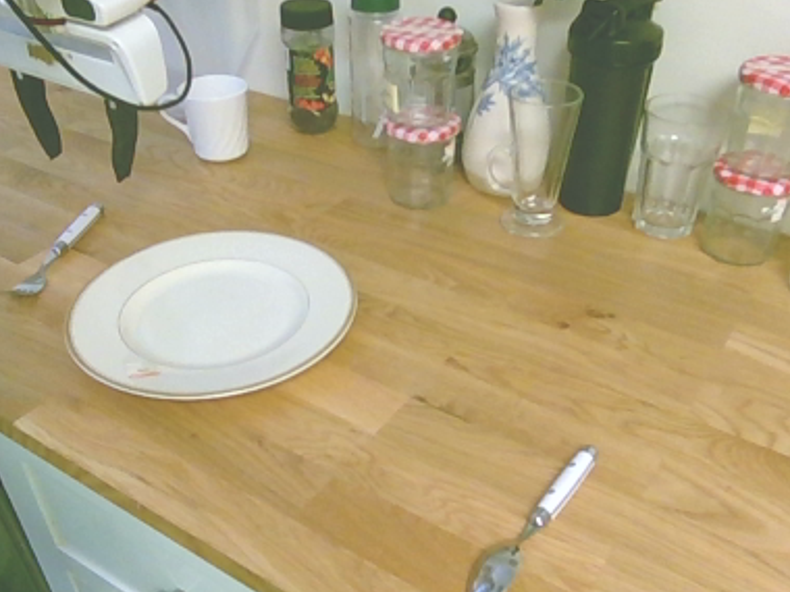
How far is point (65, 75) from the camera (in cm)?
75.0
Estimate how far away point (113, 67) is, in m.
0.719
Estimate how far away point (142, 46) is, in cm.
70.6
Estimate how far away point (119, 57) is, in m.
0.704
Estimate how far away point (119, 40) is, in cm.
68.8
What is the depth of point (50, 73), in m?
0.757
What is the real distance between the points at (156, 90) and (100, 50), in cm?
5.5
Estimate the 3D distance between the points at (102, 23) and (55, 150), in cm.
21.1
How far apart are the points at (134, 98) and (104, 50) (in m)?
0.045
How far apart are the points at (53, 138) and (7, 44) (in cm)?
10.3
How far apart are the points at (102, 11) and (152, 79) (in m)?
0.074
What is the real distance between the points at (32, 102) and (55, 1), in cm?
15.5
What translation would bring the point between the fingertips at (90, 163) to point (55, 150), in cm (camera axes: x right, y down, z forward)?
-3.8, -1.4, 0.4
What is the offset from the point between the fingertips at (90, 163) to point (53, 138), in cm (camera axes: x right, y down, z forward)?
-3.6, -2.4, -0.5
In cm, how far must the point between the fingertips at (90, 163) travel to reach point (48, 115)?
5.8
